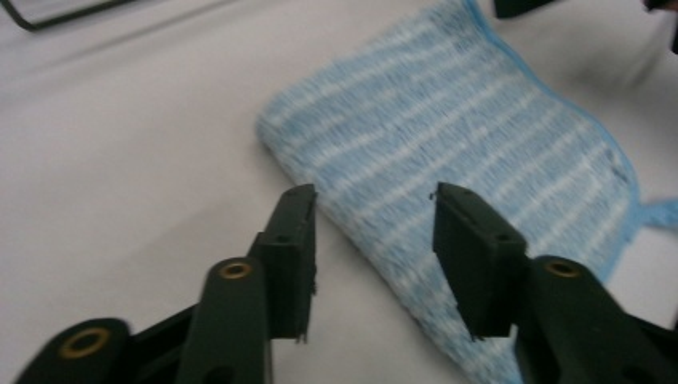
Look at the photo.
Prompt: Camera-to-point column 93, row 205 range (cm)? A rough figure will do. Number only.
Response: 14

Prompt: Of point column 493, row 53 and point column 451, row 136, which lies nearer to the camera?
Response: point column 451, row 136

Prompt: what is distance of point column 574, row 252 to the camera
Measure in cm. A rough figure will do. Number only.
Response: 17

Prompt: How far is point column 392, row 173 from where the picture was taken (cm)? A rough figure will do. Number only.
Response: 17

Prompt: What distance is point column 539, row 90 from the camera at (cm)? A rough figure will do. Number only.
Response: 22

Prompt: Point column 507, row 194: less than 10 cm from camera?
Response: no

Prompt: In three-dimensional space, how far apart are point column 574, row 252 and point column 93, row 205 (cm)? A rough figure will do. Number only.
Response: 22

